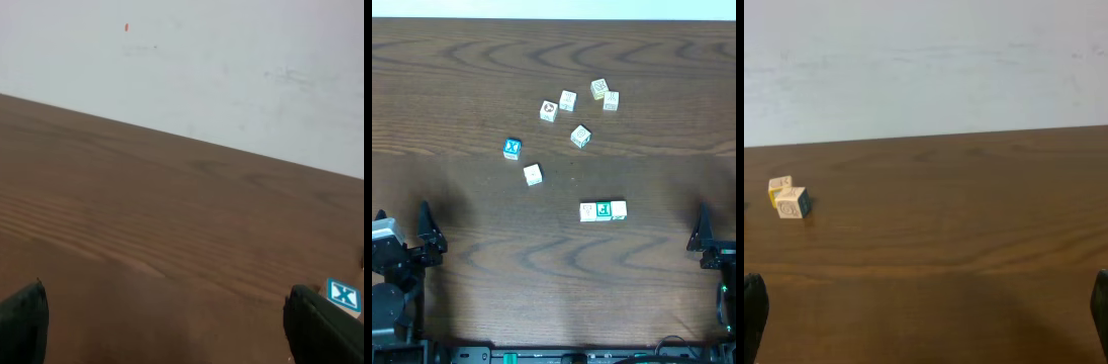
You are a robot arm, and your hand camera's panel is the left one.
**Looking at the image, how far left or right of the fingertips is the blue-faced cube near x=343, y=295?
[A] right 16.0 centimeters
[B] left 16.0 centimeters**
A

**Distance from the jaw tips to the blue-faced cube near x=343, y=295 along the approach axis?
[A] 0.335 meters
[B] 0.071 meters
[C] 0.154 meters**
C

